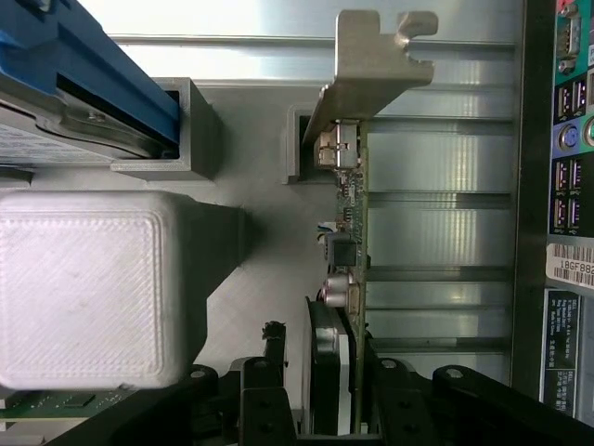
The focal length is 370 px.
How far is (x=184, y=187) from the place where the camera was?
189mm

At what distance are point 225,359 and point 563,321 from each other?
175 millimetres

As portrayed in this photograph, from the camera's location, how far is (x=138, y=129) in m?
0.12

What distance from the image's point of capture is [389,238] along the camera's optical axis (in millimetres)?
196

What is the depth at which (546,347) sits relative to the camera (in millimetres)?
184

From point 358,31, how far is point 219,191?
13.3 cm

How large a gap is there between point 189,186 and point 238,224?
0.04 m

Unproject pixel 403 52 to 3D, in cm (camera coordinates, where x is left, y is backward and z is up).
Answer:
(-2.0, -6.9, 3.3)

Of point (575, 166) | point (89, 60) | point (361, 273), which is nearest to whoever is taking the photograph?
point (89, 60)

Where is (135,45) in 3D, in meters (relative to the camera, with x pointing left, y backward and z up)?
(0.084, -0.189, 0.095)

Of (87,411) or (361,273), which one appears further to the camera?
(87,411)

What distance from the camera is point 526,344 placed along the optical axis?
18.4 cm

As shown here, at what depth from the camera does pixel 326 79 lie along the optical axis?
0.626 feet

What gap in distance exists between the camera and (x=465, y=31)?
0.621 ft

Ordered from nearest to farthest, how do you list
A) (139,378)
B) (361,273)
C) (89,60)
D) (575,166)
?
(139,378)
(89,60)
(361,273)
(575,166)

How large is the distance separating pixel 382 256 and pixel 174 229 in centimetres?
15.9

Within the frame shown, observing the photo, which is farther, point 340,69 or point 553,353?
point 553,353

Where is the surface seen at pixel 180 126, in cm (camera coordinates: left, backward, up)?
(4.7, -14.8, 4.1)

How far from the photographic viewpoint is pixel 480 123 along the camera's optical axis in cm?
19.3

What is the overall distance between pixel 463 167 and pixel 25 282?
0.642 feet

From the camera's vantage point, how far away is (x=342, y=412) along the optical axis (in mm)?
116

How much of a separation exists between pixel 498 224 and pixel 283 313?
0.12 m

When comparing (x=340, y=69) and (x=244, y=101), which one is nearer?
(x=340, y=69)
